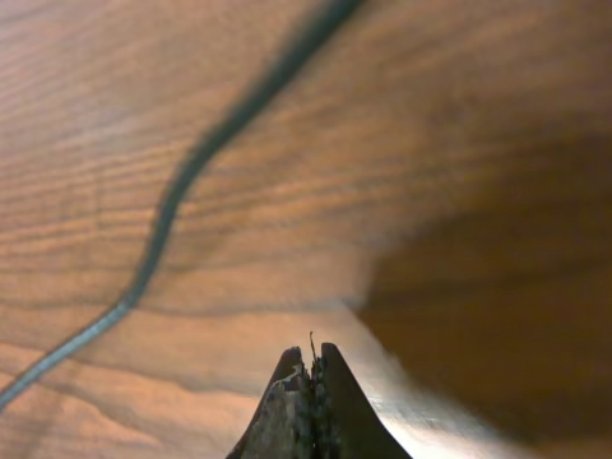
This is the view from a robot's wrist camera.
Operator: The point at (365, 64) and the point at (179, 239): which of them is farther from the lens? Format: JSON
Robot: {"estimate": "point at (179, 239)"}
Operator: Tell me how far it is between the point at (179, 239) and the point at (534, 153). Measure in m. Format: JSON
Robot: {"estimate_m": 0.119}
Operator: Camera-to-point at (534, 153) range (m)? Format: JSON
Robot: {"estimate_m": 0.106}
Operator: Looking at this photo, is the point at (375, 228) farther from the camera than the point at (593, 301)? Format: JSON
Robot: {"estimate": true}
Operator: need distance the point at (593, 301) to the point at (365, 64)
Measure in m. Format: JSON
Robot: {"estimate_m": 0.089}
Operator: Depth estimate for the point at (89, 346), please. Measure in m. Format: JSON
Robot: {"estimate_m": 0.170}
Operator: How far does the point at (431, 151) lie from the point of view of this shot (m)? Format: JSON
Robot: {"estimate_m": 0.117}
